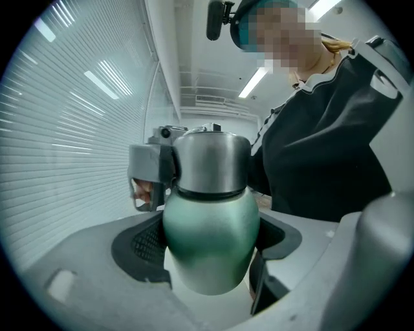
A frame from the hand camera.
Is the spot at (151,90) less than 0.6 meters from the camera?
No
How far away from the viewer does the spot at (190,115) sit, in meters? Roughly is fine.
Roughly 3.22 meters from the viewpoint.
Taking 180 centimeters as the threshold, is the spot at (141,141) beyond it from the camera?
No
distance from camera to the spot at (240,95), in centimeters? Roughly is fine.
217 centimeters, roughly.
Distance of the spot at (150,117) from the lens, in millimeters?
It's about 946 millimeters away.
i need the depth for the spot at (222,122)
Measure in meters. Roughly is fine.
The depth is 3.49 meters.
